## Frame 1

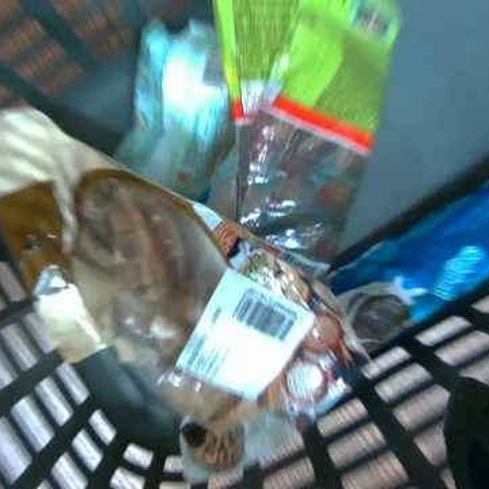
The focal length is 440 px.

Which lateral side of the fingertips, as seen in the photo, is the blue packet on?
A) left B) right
B)

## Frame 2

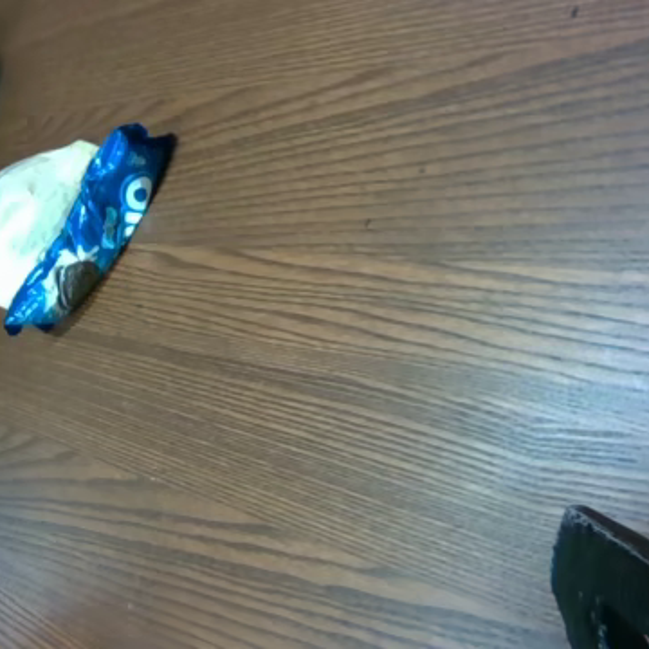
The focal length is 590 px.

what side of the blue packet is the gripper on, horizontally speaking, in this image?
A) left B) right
B)

